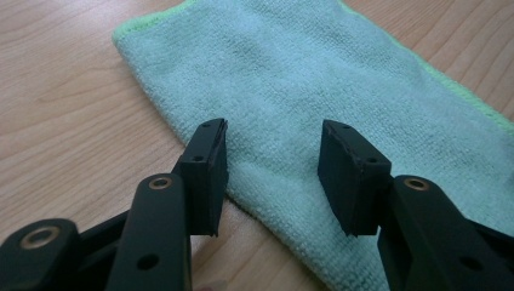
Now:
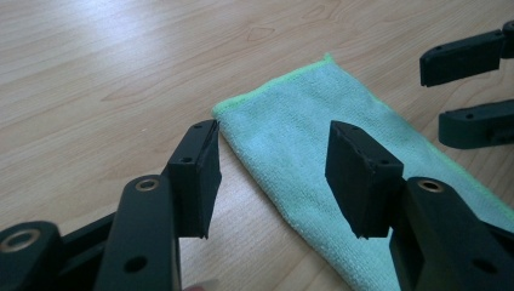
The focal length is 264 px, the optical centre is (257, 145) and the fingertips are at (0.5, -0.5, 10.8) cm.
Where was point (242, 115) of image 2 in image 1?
[154, 41]
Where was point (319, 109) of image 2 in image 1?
[267, 28]
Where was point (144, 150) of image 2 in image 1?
[25, 101]
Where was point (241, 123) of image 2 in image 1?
[152, 51]
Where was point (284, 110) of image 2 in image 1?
[217, 32]
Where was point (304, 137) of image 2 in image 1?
[245, 65]
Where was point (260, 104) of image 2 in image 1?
[181, 25]
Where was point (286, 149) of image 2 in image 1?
[216, 83]
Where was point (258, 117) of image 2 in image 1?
[180, 42]
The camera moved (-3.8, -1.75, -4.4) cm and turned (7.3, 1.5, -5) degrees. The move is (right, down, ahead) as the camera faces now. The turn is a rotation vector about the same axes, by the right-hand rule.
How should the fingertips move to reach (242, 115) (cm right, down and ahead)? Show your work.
Match in image 1: (154, 41)
Lens distortion: small
With the camera's turn undone = (154, 41) rotated by (-7.3, -1.5, 5) degrees = (158, 69)
Parallax in x = 158 - 242 = -84 px
Pixels from centre = 158 - 257 = -99 px
Depth = (focal length × move right - pixels from centre × move ahead) / parallax = (264 × (-3.8) - (-99) × (-4.4)) / (-84) = (-1003.2 - 435.6) / (-84) = -1438.8 / (-84) = 17.1 cm
Right of the camera = (x - centre x) × depth / focal length = (242 - 257) × 17.1 / 264 = -1.0 cm
Down from the camera = (y - centre y) × depth / focal length = (115 - 145) × 17.1 / 264 = -1.9 cm
Offset = (right, down, depth) - fingertips = (-1.0, -1.9, 17.1) - (0.5, -0.5, 10.8) = (-1.5, -1.4, 6.3) cm
Would the fingertips close on that exact spot? no
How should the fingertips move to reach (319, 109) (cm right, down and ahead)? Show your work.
Match in image 1: (267, 28)
Lens distortion: small
With the camera's turn undone = (267, 28) rotated by (-7.3, -1.5, 5) degrees = (268, 67)
Parallax in x = 268 - 319 = -51 px
Pixels from centre = 268 - 257 = 11 px
Depth = (focal length × move right - pixels from centre × move ahead) / parallax = (264 × (-3.8) - 11 × (-4.4)) / (-51) = (-1003.2 - (-48.4)) / (-51) = -954.8 / (-51) = 18.7 cm
Right of the camera = (x - centre x) × depth / focal length = (319 - 257) × 18.7 / 264 = 4.4 cm
Down from the camera = (y - centre y) × depth / focal length = (109 - 145) × 18.7 / 264 = -2.5 cm
Offset = (right, down, depth) - fingertips = (4.4, -2.5, 18.7) - (0.5, -0.5, 10.8) = (3.9, -2.0, 7.9) cm
Would the fingertips close on that exact spot? no
